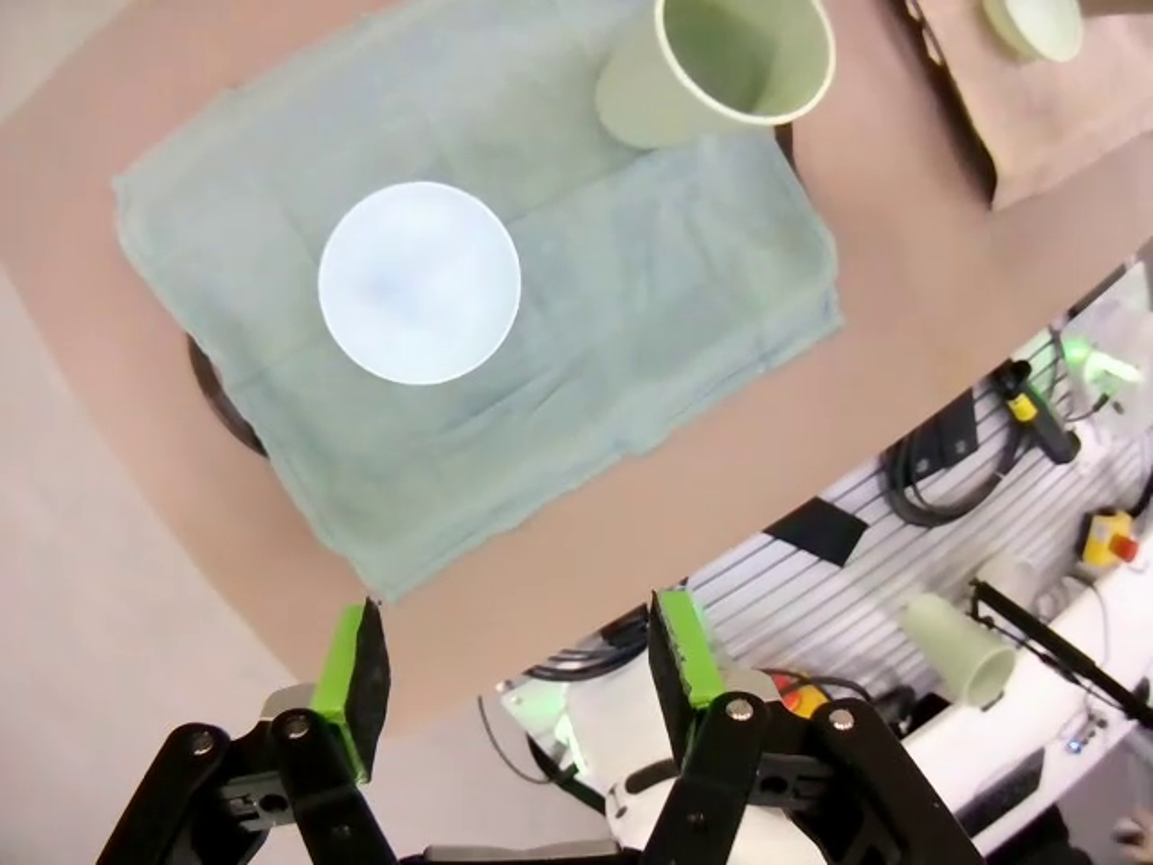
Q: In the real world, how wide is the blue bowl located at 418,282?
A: 115 mm.
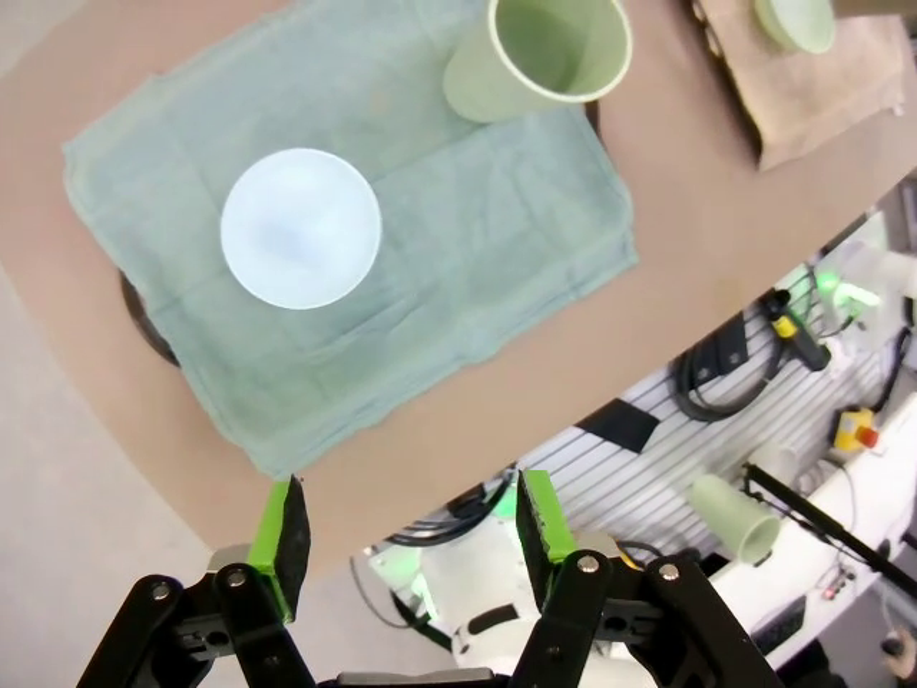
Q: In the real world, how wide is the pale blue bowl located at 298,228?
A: 117 mm.
